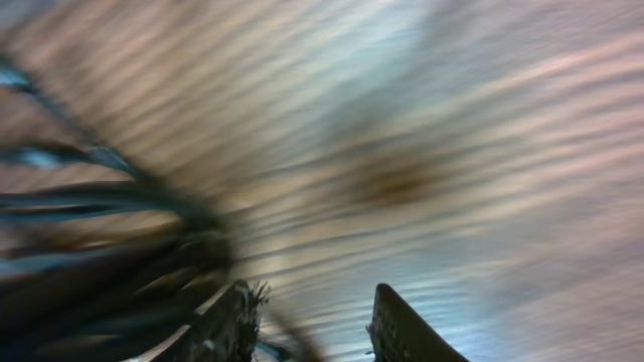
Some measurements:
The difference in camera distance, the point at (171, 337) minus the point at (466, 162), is 3.7 cm.
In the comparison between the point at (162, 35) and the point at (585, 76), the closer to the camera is the point at (585, 76).
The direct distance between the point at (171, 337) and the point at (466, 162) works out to 16.4 cm.
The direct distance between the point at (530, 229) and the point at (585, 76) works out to 5.9 cm.
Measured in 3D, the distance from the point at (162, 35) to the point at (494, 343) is 19.7 cm.
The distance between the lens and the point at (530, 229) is 12.7 cm.
